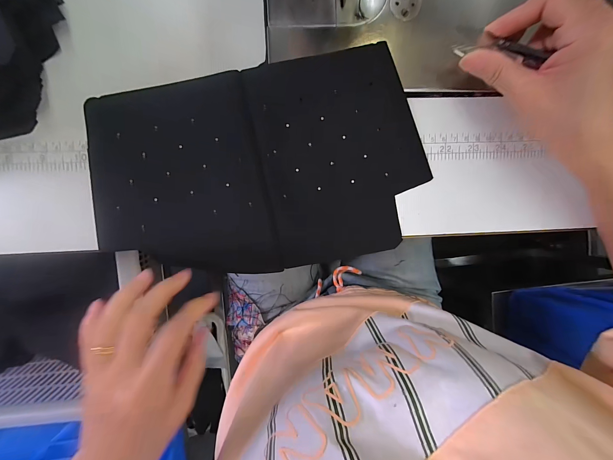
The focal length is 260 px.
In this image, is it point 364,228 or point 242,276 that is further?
point 242,276

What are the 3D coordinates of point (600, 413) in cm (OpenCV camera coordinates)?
(19.7, 12.3, 17.4)

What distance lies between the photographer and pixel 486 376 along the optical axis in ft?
0.592

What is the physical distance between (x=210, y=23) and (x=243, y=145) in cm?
10.2

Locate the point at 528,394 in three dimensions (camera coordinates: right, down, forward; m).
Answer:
(0.146, 0.108, 0.172)

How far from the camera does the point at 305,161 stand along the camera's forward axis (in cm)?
22.2

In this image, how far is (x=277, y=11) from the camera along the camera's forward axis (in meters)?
0.212

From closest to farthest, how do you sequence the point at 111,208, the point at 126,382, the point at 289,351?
the point at 126,382
the point at 111,208
the point at 289,351

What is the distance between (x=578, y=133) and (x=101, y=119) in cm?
36.1

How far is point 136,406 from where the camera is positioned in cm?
15.6

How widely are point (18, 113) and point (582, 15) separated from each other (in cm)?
38.3

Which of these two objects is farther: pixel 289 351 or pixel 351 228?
pixel 289 351

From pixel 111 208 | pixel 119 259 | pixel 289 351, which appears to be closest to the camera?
pixel 111 208

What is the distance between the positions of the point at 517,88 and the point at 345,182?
5.63 inches

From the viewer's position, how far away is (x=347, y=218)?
9.08 inches

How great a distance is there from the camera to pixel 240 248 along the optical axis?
0.730 ft

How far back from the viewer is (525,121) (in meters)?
0.208

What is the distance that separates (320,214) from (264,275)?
6.67 inches

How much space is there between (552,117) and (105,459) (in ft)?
1.248

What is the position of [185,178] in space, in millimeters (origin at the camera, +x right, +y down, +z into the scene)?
(-101, -43, 216)

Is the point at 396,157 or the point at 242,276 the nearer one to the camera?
the point at 396,157

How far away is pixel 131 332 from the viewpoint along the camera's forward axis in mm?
169

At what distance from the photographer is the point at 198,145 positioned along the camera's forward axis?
215mm
